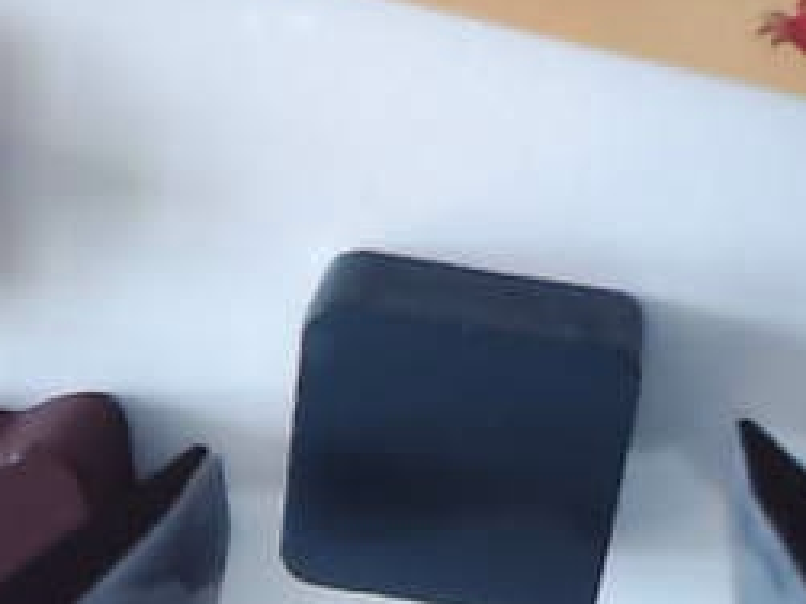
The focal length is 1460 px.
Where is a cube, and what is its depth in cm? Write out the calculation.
Position in the image: (464, 396)
Edge pixels: (432, 599), (484, 275)
Span in the image = sqrt((484 - 432)^2 + (599 - 275)^2) = 328 px
Actual span: about 3.3 cm
Distance from the camera = focal length * actual span / span in the image = 1460 * 3.3 / 328 = 14.7 cm
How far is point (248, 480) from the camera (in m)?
0.154
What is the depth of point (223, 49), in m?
0.134
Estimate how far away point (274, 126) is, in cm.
13.7
